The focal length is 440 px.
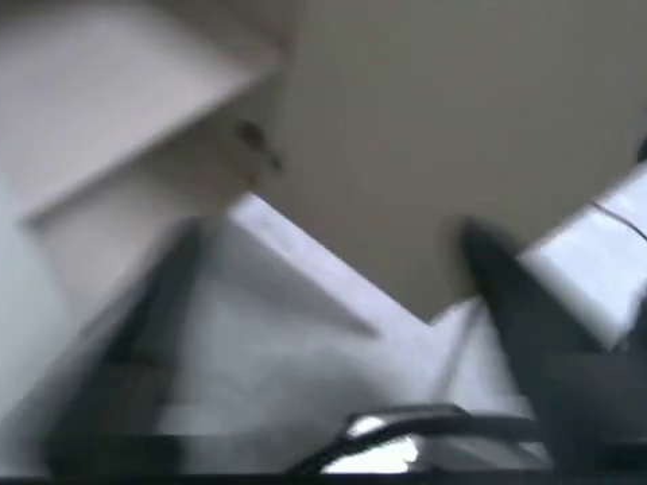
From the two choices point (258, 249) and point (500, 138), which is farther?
point (258, 249)

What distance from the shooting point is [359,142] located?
634 millimetres

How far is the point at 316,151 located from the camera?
688mm

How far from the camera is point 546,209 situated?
0.542 meters

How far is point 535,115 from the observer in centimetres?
48.4

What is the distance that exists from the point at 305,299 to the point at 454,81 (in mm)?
470

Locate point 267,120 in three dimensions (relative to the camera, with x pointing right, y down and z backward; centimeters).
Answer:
(-8.9, -19.3, -69.9)

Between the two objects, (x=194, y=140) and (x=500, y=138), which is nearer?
(x=500, y=138)

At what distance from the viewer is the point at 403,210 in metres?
0.674

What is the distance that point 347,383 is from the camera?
0.773m

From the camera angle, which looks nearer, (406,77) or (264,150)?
(406,77)

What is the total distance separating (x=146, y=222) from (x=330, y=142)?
0.314 m

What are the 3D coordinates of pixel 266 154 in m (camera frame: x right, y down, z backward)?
(-0.098, -0.150, -0.752)

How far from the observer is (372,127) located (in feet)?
1.985

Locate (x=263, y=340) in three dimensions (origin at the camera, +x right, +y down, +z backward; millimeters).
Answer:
(-105, 170, -761)

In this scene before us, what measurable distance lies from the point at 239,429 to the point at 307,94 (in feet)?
1.680

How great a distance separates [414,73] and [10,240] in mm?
452

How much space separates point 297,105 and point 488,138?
272 millimetres

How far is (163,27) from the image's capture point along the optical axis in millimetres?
531

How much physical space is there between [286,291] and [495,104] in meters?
0.481

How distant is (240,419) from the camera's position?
0.681 meters
